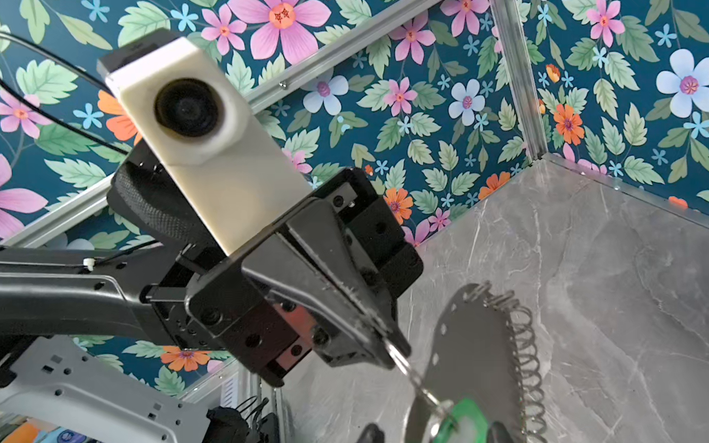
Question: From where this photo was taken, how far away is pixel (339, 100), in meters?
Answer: 0.688 m

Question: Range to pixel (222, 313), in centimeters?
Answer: 17.0 cm

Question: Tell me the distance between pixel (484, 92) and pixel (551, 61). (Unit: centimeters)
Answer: 14.7 cm

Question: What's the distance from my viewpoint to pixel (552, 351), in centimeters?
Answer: 42.6 cm

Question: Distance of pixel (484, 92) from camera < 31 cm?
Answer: no

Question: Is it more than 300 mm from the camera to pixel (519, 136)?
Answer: yes

